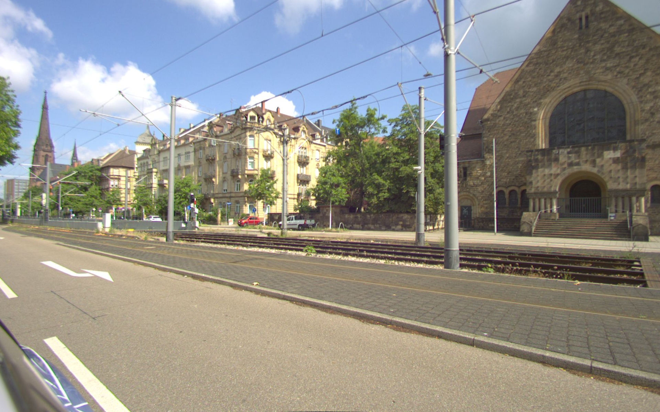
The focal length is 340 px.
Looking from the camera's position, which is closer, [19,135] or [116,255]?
[116,255]

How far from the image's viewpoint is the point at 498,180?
3302 cm

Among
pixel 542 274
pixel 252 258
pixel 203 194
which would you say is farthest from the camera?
pixel 203 194

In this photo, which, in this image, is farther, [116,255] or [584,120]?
[584,120]

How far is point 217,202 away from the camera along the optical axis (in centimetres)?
6435

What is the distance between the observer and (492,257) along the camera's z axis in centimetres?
1192

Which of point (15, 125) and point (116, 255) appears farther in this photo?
point (15, 125)

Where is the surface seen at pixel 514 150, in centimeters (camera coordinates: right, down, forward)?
(1780, -496, 3217)

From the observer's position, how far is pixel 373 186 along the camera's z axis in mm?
33108

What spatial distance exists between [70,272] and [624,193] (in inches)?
1256

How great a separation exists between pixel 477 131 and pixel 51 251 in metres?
40.5

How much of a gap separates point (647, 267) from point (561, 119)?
26.5 meters

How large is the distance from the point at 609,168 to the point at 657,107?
6498 millimetres

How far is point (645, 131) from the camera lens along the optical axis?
26.4 meters

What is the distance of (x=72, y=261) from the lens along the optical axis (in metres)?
10.6

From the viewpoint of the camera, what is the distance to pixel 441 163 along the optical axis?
33653mm

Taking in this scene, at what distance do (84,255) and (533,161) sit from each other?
100 ft

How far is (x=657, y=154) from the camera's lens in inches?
1019

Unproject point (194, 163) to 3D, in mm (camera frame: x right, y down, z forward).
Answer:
(-26798, -8238, 70459)

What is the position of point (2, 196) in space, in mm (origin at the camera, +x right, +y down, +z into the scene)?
(-56576, -1440, 60134)

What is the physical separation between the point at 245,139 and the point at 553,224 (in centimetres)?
4683

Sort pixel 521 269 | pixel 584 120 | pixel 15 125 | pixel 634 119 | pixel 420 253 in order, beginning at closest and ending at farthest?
pixel 521 269, pixel 420 253, pixel 634 119, pixel 584 120, pixel 15 125

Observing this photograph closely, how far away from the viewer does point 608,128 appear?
28358mm
